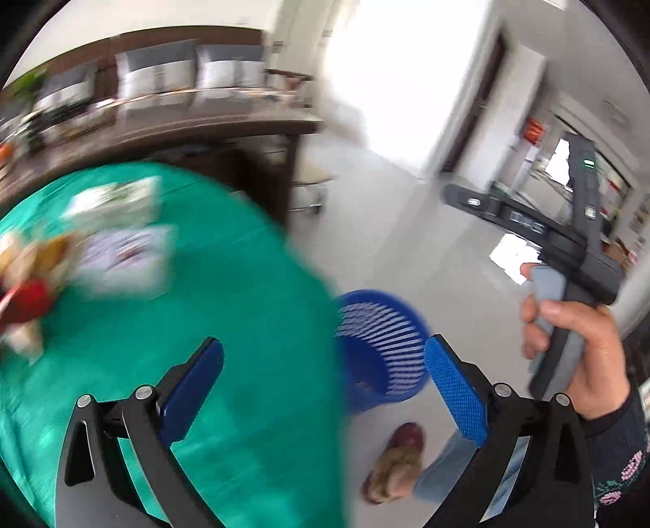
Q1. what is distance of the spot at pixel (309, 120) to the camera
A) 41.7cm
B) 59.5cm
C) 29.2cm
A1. B

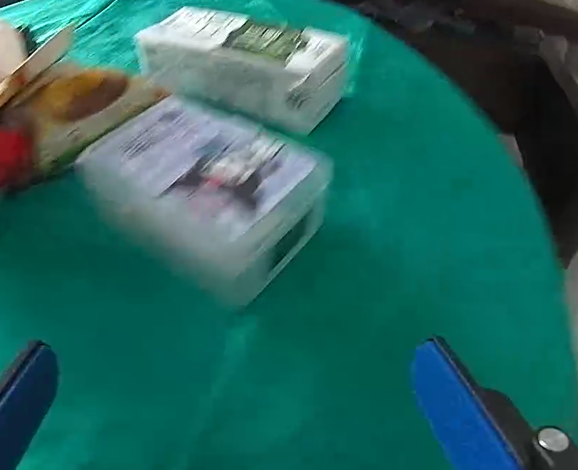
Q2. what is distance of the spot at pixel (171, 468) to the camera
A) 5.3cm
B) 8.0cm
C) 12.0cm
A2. C

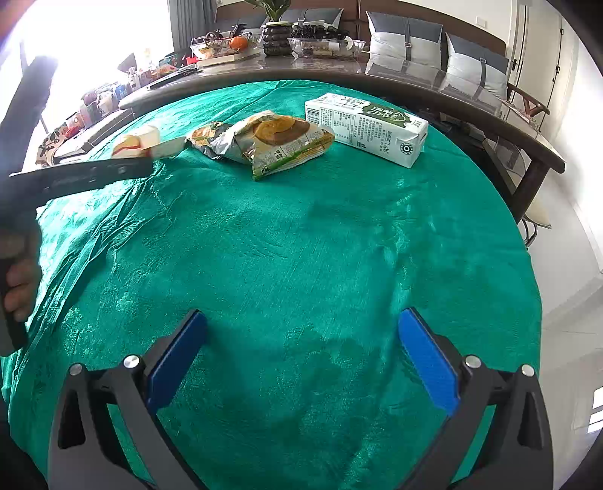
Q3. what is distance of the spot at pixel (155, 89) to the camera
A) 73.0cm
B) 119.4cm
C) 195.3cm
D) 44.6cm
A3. D

